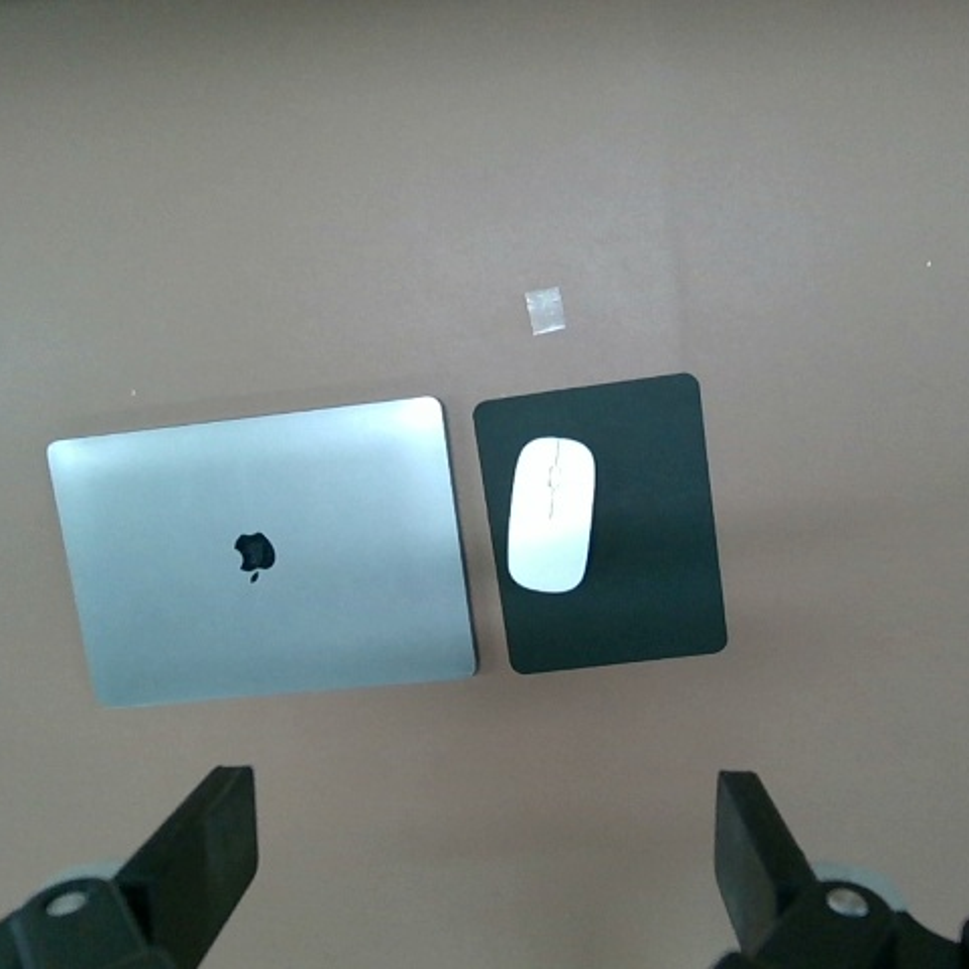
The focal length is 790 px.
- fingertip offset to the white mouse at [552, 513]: right by 1 in / up by 1 in / forward by 15 in
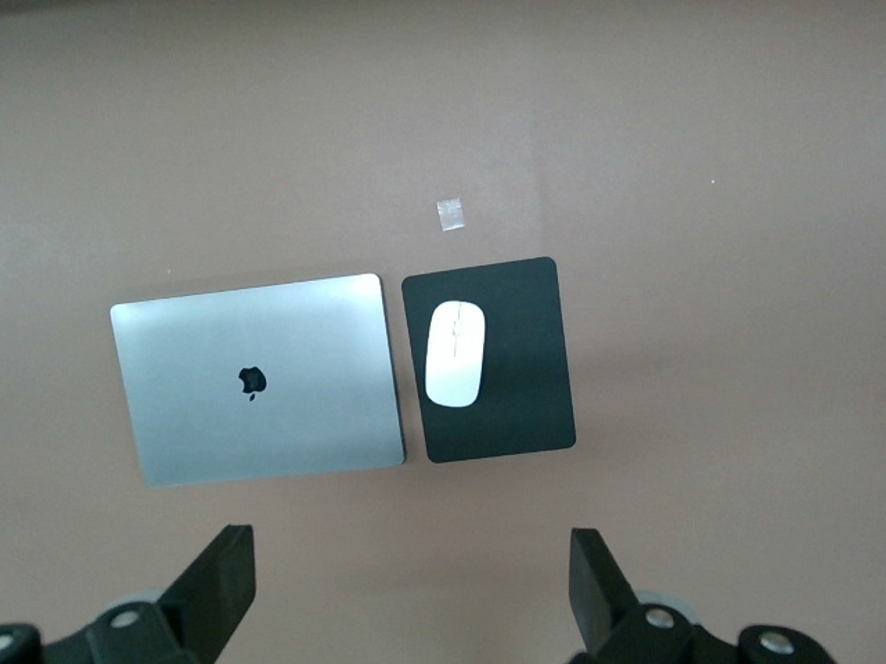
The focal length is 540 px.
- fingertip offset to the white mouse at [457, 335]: right by 1 in / up by 1 in / forward by 16 in
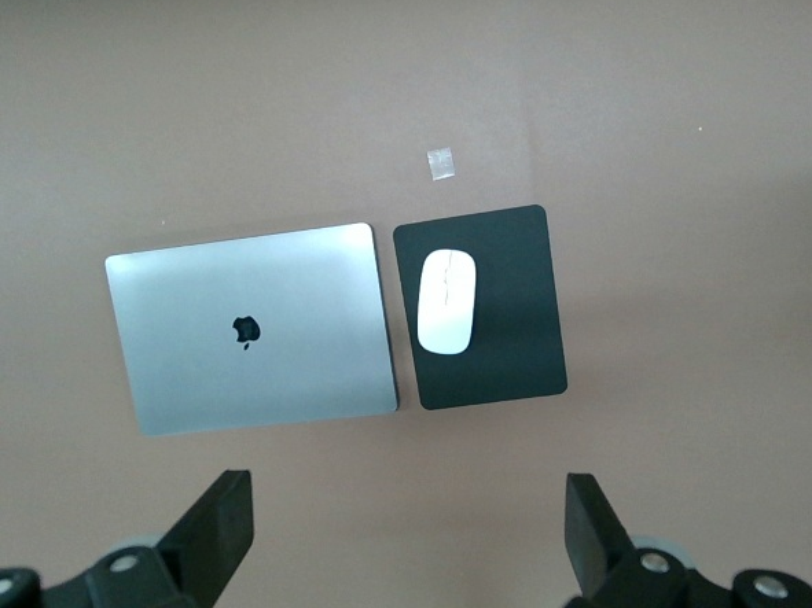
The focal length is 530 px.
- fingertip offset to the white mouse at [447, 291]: right by 1 in / up by 1 in / forward by 16 in
